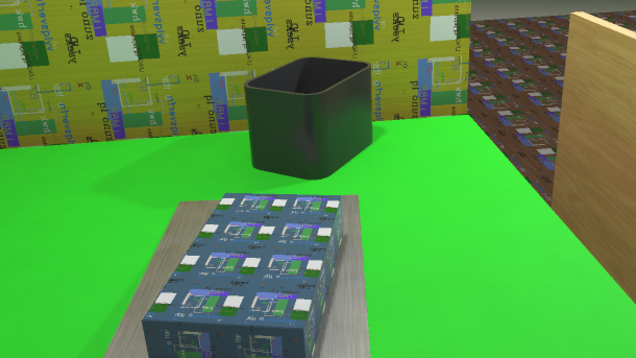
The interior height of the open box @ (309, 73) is 4.6 inches.
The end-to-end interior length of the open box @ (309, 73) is 6.5 inches.
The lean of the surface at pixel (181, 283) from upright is 90 deg.
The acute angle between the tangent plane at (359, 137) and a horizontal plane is 90 deg.
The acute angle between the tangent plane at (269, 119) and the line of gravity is 0 deg.
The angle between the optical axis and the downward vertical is 65 deg.
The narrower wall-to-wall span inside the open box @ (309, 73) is 4.7 inches.
